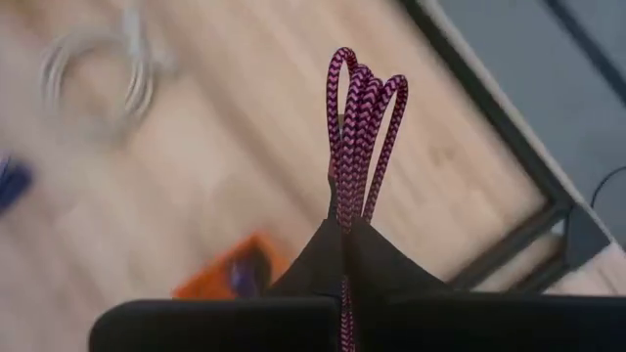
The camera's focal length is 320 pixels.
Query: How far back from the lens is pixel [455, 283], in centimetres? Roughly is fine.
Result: ~40 centimetres
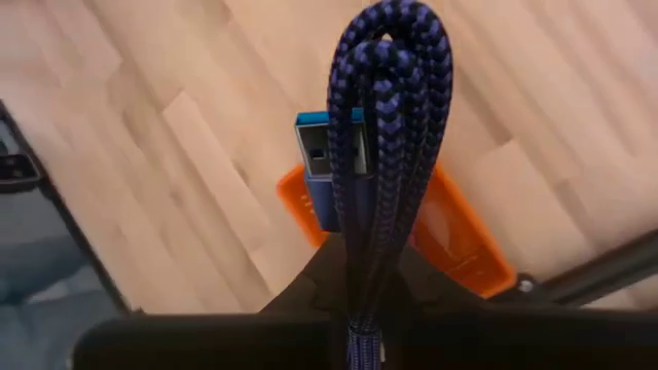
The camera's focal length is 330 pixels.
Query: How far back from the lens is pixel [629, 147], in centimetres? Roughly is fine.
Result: ~26 centimetres
